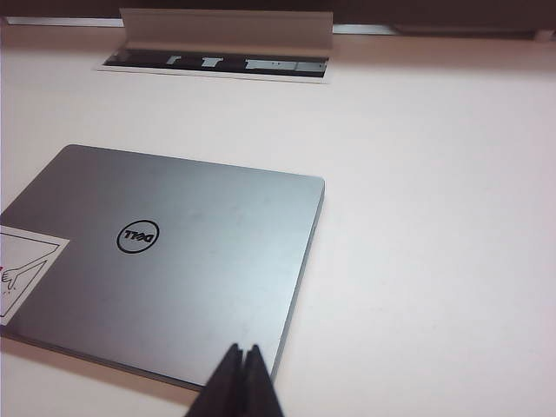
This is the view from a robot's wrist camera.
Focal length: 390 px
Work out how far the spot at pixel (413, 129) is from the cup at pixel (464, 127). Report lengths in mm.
I can't tell, because I don't see any cup.
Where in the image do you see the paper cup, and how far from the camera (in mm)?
I can't tell, because I don't see any paper cup.
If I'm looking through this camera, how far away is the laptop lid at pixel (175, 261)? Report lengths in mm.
359mm
